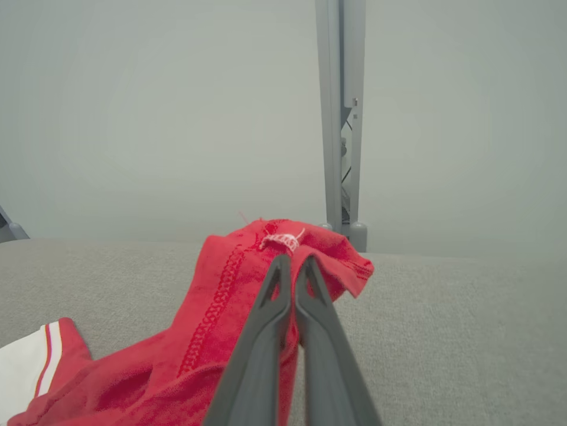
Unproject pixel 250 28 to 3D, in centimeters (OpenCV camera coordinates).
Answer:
(-5.7, -31.1, 51.7)

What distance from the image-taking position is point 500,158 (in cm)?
51.4

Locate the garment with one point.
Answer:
[231, 296]

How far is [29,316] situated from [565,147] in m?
0.826

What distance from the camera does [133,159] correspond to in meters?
0.696

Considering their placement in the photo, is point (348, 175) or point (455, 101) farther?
point (348, 175)

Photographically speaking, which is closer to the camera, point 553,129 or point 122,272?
point 122,272

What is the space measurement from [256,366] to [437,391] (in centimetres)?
22.2

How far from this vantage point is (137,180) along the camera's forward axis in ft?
2.376

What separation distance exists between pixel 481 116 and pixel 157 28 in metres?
0.585

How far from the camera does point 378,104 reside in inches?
20.79

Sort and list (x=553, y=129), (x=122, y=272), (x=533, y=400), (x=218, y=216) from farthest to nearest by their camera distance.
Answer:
(x=218, y=216)
(x=553, y=129)
(x=122, y=272)
(x=533, y=400)

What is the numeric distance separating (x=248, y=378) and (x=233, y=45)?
1.920 feet

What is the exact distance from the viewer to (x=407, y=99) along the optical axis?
51.2 centimetres

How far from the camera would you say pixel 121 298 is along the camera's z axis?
34.4cm

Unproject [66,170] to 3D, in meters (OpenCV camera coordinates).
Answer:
(-0.554, -0.109, 0.753)

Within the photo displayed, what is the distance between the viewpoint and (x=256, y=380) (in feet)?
0.191

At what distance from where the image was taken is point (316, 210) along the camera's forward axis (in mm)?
662
